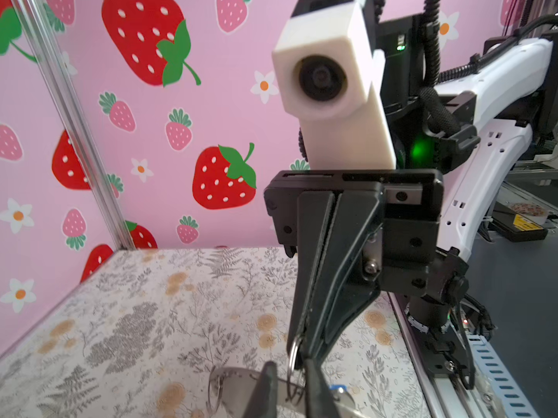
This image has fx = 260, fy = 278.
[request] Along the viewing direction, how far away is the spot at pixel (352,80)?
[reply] Along the camera's viewing axis, the spot at pixel (352,80) is 0.100 m out.
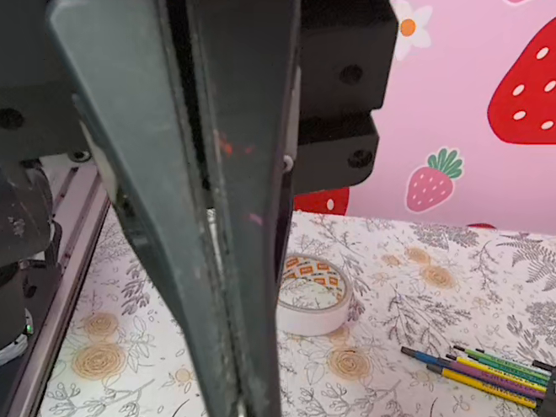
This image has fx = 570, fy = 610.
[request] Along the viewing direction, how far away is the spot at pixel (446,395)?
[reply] Along the camera's viewing axis, the spot at pixel (446,395) is 0.460 m out.
